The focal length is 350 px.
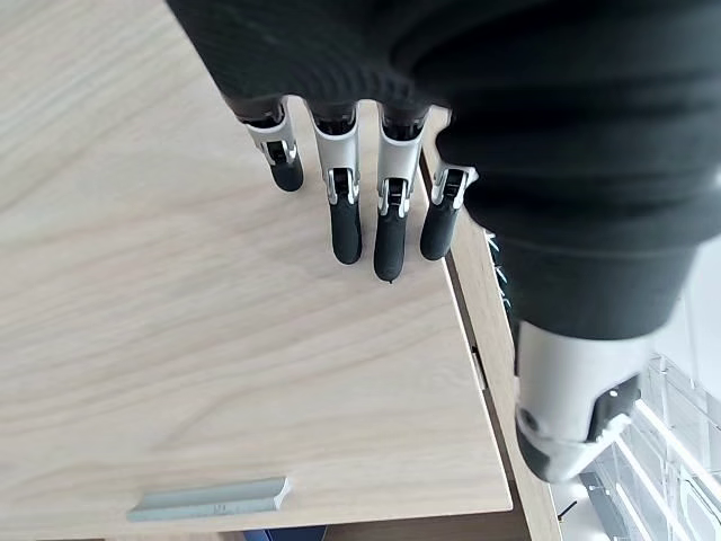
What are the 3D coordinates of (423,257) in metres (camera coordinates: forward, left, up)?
(0.169, -0.026, 0.015)

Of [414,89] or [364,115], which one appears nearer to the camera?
[414,89]

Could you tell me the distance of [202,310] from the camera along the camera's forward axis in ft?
0.67

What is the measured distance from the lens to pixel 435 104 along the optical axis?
6.3cm

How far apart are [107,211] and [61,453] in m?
0.19

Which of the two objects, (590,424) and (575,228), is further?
(590,424)

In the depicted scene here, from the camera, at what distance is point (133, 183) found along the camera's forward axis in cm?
18.6

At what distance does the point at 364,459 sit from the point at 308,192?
0.497ft

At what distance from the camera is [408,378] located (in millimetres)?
185

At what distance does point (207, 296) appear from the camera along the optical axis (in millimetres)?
200

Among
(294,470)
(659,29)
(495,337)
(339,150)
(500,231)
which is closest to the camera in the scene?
(659,29)

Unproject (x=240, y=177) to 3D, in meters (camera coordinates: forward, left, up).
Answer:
(0.175, 0.063, 0.055)

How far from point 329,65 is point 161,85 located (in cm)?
15.4

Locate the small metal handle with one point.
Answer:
(208, 498)

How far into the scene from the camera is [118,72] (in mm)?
178

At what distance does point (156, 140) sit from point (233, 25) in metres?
0.14

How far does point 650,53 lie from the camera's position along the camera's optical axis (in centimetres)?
4.1

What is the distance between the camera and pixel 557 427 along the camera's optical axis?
3.00 inches
